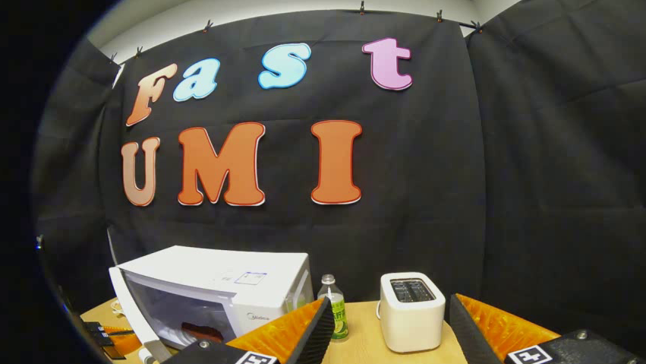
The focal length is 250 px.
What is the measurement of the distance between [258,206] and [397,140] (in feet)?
1.62

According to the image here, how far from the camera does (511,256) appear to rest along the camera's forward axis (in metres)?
0.57

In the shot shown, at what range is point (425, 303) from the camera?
359 mm

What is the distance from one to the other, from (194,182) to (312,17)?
0.84m

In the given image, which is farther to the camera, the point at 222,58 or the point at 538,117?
the point at 222,58

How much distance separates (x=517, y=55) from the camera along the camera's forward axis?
560 mm

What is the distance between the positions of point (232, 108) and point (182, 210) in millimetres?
427

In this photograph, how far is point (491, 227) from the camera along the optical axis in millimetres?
676

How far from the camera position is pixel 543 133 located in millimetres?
494

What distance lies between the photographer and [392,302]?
38.3 cm

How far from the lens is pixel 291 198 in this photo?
73.5 cm

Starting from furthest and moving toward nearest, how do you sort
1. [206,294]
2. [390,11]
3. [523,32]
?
[390,11] → [523,32] → [206,294]

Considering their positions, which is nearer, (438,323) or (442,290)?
(438,323)

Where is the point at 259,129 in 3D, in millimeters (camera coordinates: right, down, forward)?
(-214, -190, 756)

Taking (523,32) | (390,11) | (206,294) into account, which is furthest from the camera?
(390,11)

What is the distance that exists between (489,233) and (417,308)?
53.1 centimetres

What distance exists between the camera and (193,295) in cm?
31.4

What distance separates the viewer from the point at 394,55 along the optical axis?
0.76 meters

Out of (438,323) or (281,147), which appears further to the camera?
(281,147)

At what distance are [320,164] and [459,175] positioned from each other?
1.509 feet

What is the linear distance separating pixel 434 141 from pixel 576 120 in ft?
1.58

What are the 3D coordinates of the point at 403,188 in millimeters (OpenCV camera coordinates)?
(249, 24, 719)

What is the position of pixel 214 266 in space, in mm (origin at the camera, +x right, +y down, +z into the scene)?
(-230, 182, 429)
